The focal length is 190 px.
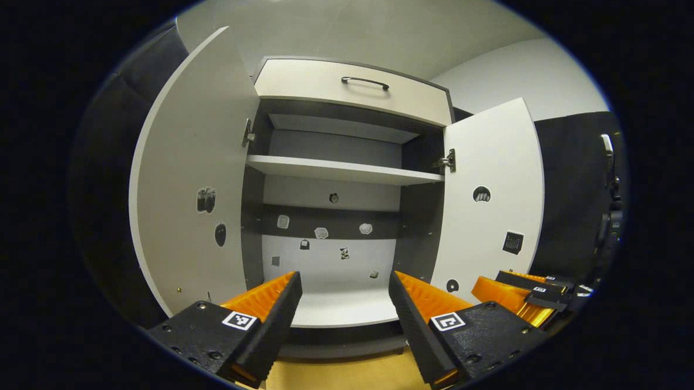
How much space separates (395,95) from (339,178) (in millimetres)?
308

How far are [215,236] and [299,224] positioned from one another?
0.370 m

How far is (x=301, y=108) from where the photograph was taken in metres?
0.377

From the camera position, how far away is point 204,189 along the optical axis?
0.188 m

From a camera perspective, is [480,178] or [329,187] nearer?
[480,178]

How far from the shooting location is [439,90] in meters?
0.382

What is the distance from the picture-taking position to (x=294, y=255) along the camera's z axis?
1.907 feet

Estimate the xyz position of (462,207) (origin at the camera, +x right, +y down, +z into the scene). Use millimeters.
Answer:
(238, 31, 337)

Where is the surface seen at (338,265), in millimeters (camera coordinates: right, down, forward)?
(-28, 273, 603)

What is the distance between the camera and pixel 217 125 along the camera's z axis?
191mm

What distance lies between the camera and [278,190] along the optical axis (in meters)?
0.574

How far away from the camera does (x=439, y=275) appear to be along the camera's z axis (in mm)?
368

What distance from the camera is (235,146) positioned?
0.270 metres

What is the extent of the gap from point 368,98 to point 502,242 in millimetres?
409

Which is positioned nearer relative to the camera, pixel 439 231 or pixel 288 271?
pixel 439 231

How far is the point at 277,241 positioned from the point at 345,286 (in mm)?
298

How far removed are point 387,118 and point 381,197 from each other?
0.313 m

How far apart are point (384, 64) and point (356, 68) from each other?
150.7 centimetres

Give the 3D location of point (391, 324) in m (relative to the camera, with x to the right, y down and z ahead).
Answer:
(0.150, 0.500, 0.481)

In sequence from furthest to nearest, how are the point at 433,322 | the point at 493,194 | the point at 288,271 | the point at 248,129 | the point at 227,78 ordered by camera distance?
the point at 288,271, the point at 248,129, the point at 493,194, the point at 227,78, the point at 433,322

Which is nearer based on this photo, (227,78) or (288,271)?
(227,78)

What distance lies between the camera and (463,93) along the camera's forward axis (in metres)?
1.059

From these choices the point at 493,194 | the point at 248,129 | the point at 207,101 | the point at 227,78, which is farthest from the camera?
the point at 248,129
